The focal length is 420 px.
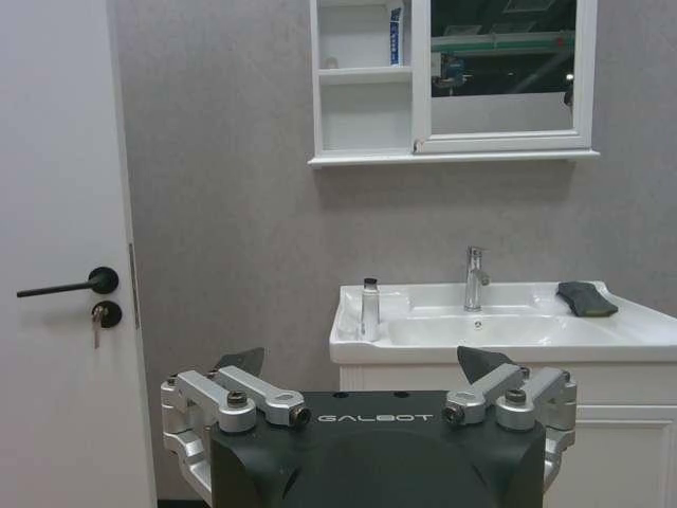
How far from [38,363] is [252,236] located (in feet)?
2.201

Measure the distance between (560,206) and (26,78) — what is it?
1.336 metres

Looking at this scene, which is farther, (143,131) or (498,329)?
(143,131)

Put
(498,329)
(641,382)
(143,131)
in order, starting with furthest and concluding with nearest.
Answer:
(143,131), (498,329), (641,382)

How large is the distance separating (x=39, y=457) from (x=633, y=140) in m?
1.682

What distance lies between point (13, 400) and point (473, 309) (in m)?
1.116

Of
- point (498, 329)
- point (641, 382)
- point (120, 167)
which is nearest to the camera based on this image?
point (120, 167)

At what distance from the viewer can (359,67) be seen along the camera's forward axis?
4.041 feet

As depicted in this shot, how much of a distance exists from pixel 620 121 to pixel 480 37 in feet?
1.619

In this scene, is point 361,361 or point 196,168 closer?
point 361,361

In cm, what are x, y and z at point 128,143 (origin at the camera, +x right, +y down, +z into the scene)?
(-66.9, -36.6, 130.7)

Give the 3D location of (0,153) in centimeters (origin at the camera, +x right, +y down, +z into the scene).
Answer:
(-60.3, -18.6, 73.3)

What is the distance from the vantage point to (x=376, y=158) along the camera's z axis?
1.149 m

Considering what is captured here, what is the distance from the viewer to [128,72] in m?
1.250

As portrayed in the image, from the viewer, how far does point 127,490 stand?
826 mm

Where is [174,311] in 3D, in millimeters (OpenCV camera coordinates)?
(-547, 173, 1367)

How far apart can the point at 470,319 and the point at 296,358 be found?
22.23 inches

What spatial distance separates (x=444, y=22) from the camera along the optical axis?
1118 mm

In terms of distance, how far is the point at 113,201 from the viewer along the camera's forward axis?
0.759 meters

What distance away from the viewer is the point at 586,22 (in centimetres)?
108.5

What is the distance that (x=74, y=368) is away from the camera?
0.788 metres

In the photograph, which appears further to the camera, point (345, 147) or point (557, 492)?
point (345, 147)

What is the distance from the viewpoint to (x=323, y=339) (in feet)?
4.378
